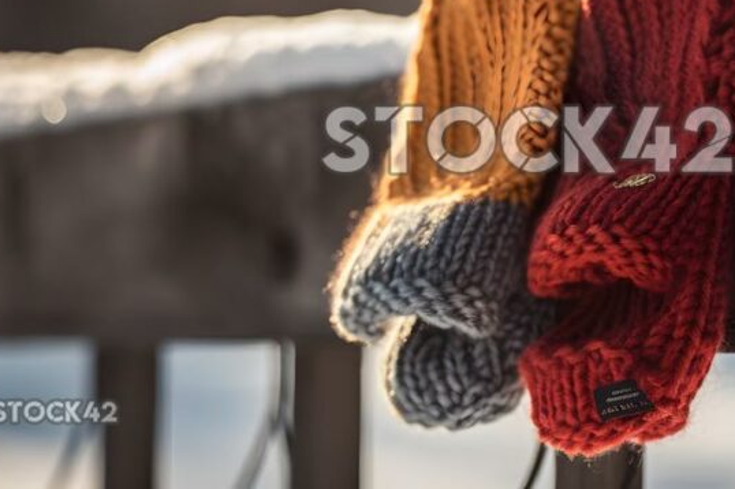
Prompt: Is the ribbed knit cuff located at (431, 267) more remote from the camera than pixel (347, 75)? Yes or no?
Response: No

Prompt: Pixel (140, 191) and the knitted mitten located at (642, 213): which is further from the camera?
Response: Pixel (140, 191) is further away.

Prompt: I need the actual distance from the knitted mitten located at (642, 213) to the ribbed knit cuff located at (431, 267), not the on-screen one. Give it in cm.
Response: Best guess: 9.2 centimeters.

Prompt: From the camera, how far is pixel (59, 198), in cm?
Response: About 109.2 centimeters.

Prompt: Camera distance of pixel (208, 179), in cm?
Response: 102.7 centimeters, roughly.

